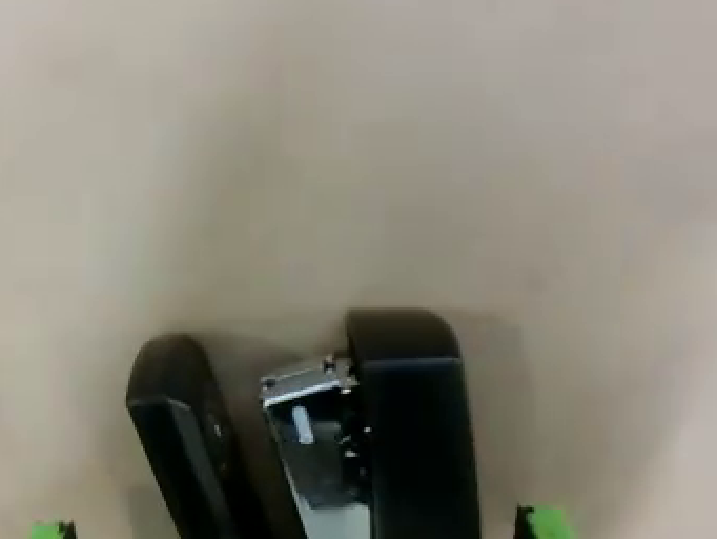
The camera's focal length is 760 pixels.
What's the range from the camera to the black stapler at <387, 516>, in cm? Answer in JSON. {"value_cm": 12.6}
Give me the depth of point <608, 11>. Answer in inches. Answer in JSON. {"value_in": 5.3}
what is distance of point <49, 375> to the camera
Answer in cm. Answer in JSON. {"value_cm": 14.3}
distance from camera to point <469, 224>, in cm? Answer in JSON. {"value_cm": 14.2}
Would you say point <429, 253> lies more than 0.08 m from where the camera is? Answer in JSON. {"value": true}
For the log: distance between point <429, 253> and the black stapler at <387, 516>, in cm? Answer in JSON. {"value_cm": 4.9}
